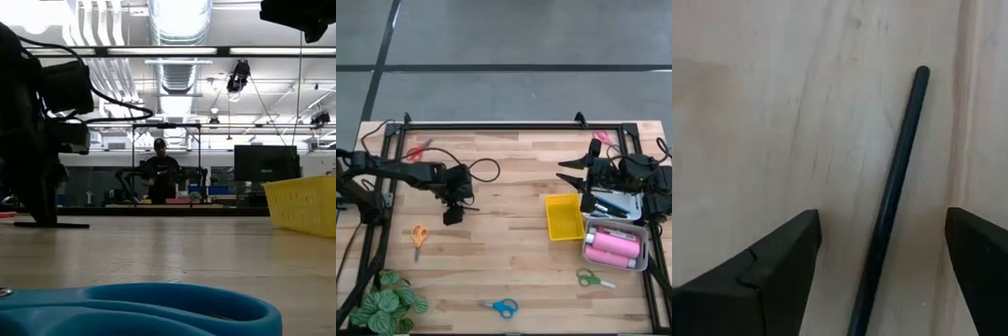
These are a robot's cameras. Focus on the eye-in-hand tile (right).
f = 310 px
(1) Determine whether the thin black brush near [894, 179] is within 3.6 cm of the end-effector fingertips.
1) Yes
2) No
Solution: 1
